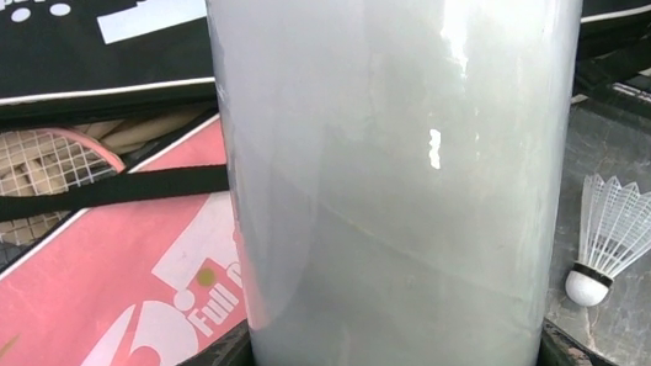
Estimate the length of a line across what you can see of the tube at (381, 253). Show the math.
Real span ≈ 5.5 cm
Edge pixels: (240, 253), (550, 253)
Apparent span = 550 − 240 = 310 px
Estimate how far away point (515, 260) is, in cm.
8.9
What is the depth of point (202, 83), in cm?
33.6
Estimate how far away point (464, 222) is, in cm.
8.1
